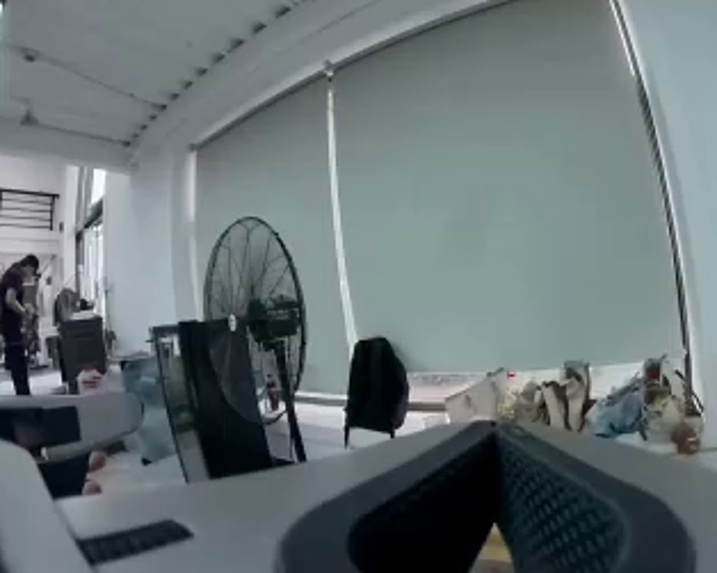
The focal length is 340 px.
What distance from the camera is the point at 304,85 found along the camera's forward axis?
7.596 ft

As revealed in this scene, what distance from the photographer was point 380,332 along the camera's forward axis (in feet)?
6.43

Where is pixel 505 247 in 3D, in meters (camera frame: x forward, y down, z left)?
(1.480, -0.177, -0.664)

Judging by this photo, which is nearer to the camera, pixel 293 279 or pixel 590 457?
pixel 590 457

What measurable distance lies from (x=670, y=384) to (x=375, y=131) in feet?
6.37

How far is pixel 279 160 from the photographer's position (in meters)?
2.46

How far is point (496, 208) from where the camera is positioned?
4.910 feet

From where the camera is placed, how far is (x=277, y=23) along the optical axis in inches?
85.28

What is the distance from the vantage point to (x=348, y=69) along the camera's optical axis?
81.27 inches

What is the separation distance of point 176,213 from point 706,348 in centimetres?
382.9

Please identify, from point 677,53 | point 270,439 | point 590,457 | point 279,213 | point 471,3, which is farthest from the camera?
point 279,213

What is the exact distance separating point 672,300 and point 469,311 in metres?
0.94

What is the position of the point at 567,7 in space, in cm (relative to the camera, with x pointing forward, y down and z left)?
(119.4, -142.8, -92.3)

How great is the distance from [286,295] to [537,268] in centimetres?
106.3

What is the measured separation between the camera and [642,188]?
3.505 ft

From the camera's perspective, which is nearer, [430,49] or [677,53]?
[677,53]

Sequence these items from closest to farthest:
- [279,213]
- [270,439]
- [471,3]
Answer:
[471,3], [270,439], [279,213]

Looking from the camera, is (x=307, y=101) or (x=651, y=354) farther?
(x=307, y=101)

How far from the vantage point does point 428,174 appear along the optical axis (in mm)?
1720

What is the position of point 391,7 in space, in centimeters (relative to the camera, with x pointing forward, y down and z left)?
(167.8, -158.5, -6.7)

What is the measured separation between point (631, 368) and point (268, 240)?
157.8 cm

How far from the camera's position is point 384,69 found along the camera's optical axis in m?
1.89

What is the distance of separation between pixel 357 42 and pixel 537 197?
59.30 inches
